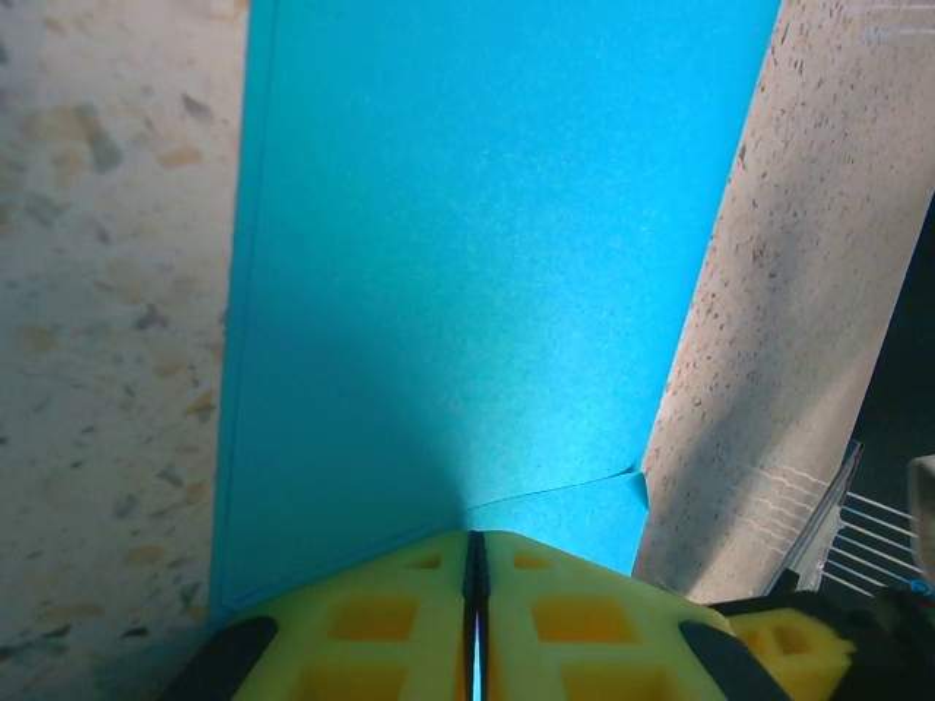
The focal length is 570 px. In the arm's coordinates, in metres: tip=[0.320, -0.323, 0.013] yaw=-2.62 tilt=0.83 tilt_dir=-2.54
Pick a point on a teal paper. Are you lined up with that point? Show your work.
Teal paper: at (482, 183)
Where the gripper would land if lowered vertically: (461, 549)
Error right in the image ≈ 0.004 m
Error up in the image ≈ 0.059 m
Image right, in the arm's axes = (cos(yaw), sin(yaw)) = (cos(-2.62), sin(-2.62)) = (-0.867, -0.498)
Image up, in the arm's axes = (-sin(yaw), cos(yaw)) = (0.498, -0.867)
Move = error right × image right + error up × image up = 0.004 × (-0.867, -0.498) + 0.059 × (0.498, -0.867) = (0.026, -0.053) m
Target = tip + move = (0.320, -0.323) + (0.026, -0.053) = (0.346, -0.376) m
Length of the move = √(0.026² + (-0.053)²) = 0.059 m
Lined up (within 0.02 m)? 0.059 ≥ 0.02, so no
